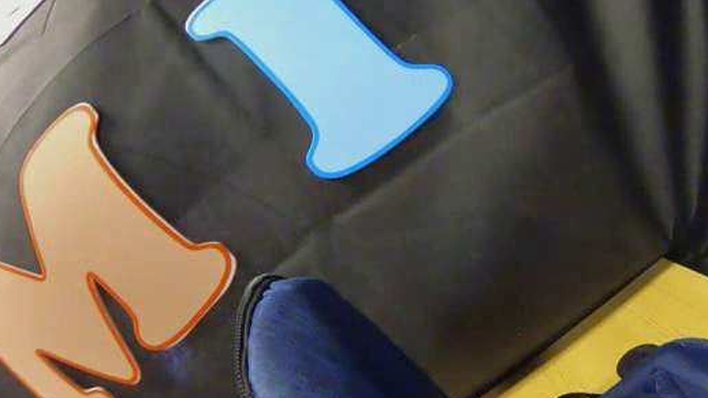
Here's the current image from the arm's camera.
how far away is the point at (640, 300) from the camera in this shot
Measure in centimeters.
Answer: 39.2 centimeters
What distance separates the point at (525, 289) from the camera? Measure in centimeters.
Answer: 40.4 centimeters
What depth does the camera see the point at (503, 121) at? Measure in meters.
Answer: 0.385 meters
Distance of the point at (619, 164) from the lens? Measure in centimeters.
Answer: 38.8 centimeters
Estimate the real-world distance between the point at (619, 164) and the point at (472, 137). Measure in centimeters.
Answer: 16.1 centimeters
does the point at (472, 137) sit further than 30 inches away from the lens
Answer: nope
